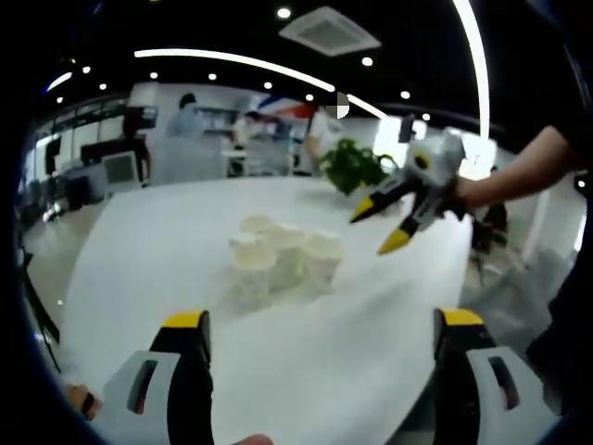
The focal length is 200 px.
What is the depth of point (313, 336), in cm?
25.3
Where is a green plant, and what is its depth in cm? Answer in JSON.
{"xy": [348, 166], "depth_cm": 79.1}
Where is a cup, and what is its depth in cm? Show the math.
Location: (324, 252)
Edges: (302, 257), (337, 269)
Apparent size = √((337 - 302)² + (269 - 257)²) = 37 px
Physical size ≈ 5.9 cm
Distance = focal length × physical size / apparent size = 200 × 5.9 / 37 = 31.9 cm
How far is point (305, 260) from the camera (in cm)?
32.0
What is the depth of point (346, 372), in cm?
20.1
